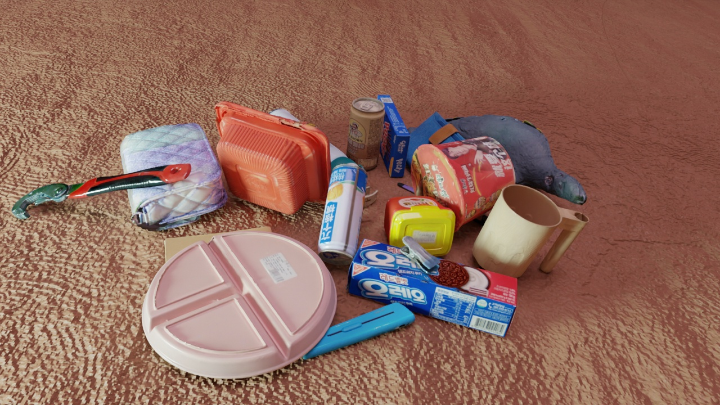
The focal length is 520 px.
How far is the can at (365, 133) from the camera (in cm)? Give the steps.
Edge pixels: (375, 98), (366, 170)
Physical size ≈ 12.5 cm
Apparent size = √((375 - 366)² + (170 - 98)²) = 73 px
Distance = focal length · physical size / apparent size = 520 · 12.5 / 73 = 89.0 cm
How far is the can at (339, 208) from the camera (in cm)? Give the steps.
Edge pixels: (352, 163), (335, 265)
Physical size ≈ 14.4 cm
Apparent size = √((352 - 335)² + (265 - 163)²) = 103 px
Distance = focal length · physical size / apparent size = 520 · 14.4 / 103 = 72.7 cm
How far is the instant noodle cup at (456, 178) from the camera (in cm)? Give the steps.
Edge pixels: (411, 180), (515, 180)
Physical size ≈ 15.7 cm
Apparent size = 515 - 411 = 104 px
Distance = focal length · physical size / apparent size = 520 · 15.7 / 104 = 78.5 cm
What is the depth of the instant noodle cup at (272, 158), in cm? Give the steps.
Edge pixels: (217, 155), (330, 155)
Physical size ≈ 16.7 cm
Apparent size = 330 - 217 = 113 px
Distance = focal length · physical size / apparent size = 520 · 16.7 / 113 = 76.8 cm
